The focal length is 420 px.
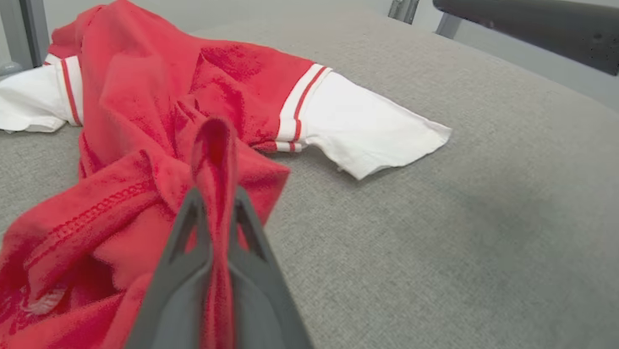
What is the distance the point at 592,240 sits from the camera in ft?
1.014

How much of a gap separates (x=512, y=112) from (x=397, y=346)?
0.297m

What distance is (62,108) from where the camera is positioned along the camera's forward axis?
0.260 m

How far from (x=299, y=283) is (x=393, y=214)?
86 mm

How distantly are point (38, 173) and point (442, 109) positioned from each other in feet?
1.091

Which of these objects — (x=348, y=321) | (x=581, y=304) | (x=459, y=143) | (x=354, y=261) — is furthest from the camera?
(x=459, y=143)

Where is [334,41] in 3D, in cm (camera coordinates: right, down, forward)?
(2.6, -15.1, 48.0)

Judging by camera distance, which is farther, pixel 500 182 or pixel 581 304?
pixel 500 182

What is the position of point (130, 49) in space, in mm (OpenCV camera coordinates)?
(-115, -81, 249)

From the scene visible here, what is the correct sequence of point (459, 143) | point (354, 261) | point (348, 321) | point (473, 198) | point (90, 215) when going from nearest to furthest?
point (90, 215), point (348, 321), point (354, 261), point (473, 198), point (459, 143)

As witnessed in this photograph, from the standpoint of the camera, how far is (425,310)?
22.7 cm

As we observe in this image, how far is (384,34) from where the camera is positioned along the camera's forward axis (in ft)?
1.742

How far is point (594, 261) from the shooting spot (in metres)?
0.293

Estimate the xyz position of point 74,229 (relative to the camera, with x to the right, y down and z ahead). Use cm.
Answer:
(-7.9, 1.9, 12.8)

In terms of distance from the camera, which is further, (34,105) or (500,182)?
(500,182)

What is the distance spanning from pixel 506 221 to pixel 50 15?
25.21 inches

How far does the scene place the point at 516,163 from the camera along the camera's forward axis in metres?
0.355

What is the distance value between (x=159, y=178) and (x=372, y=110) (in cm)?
24.4

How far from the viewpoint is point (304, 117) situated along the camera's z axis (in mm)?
320

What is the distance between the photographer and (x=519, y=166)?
0.352 metres

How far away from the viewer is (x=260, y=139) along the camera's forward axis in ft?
0.872

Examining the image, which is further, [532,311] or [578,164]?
[578,164]

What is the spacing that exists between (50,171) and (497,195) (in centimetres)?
30.0
